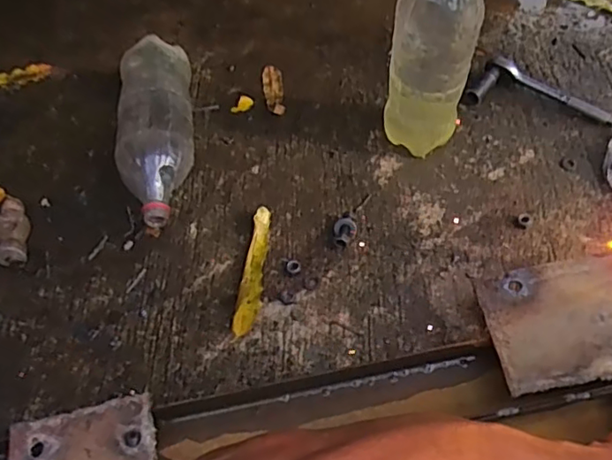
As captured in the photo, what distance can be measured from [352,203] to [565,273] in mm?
262

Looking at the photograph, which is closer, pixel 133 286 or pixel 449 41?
pixel 449 41

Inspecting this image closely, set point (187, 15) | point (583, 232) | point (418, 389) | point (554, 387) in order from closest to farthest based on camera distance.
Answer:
point (554, 387)
point (418, 389)
point (583, 232)
point (187, 15)

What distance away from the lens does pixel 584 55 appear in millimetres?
843

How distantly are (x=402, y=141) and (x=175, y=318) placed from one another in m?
0.349

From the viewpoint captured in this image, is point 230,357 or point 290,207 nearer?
point 230,357

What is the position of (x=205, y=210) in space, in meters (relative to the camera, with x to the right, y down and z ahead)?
(-0.125, -0.025, 0.740)

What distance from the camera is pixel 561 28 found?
878 mm

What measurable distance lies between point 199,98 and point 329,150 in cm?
21.4

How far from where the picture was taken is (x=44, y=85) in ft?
2.848

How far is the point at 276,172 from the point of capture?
2.499 feet

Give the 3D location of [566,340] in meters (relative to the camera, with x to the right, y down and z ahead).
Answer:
(0.253, 0.107, 0.555)

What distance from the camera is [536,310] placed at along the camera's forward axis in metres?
0.576

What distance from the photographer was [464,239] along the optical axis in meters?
0.685

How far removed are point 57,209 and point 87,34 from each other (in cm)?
33.0

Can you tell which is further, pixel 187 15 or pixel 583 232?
pixel 187 15

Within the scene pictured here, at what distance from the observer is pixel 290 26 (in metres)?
0.925

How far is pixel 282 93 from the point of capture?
841 mm

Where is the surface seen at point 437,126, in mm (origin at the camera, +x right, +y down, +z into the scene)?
(160, -125, 702)

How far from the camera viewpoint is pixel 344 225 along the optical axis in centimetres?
69.5

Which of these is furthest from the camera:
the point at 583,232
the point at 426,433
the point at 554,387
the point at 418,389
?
the point at 583,232

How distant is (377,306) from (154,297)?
0.252 m

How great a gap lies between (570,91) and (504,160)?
6.61 inches
